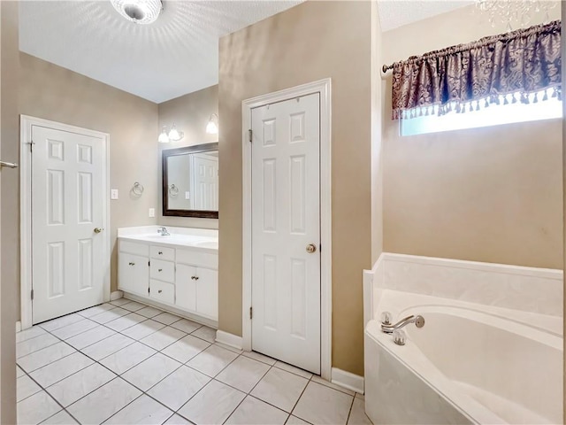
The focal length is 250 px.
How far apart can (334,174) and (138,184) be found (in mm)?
2733

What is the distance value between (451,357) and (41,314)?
11.6ft

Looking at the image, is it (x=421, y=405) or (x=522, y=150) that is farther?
(x=522, y=150)

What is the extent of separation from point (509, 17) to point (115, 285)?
14.4 ft

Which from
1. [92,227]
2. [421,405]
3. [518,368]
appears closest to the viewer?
[421,405]

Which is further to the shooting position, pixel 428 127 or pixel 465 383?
pixel 428 127

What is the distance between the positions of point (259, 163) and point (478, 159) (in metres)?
1.55

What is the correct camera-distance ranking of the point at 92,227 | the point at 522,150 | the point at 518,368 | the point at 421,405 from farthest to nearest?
1. the point at 92,227
2. the point at 522,150
3. the point at 518,368
4. the point at 421,405

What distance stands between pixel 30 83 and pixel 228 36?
1.98 metres

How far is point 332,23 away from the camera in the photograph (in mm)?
1629

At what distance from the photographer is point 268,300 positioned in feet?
6.18

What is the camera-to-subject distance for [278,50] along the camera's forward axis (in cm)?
183

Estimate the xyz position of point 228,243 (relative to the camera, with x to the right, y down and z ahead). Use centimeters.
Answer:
(-45, 26, 205)

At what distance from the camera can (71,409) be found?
141cm

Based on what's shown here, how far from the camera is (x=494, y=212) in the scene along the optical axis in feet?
5.50

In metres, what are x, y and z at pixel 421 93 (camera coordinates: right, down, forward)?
(1.00, -0.86, 1.77)

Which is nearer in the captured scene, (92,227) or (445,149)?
(445,149)

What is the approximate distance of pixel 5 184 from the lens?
93 cm

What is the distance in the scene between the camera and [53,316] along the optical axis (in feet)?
8.20

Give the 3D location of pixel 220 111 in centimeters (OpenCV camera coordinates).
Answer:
(-53, -86, 208)

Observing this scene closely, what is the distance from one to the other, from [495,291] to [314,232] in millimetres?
1283

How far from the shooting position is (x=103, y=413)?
1.39 m

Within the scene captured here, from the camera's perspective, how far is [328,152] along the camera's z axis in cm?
163
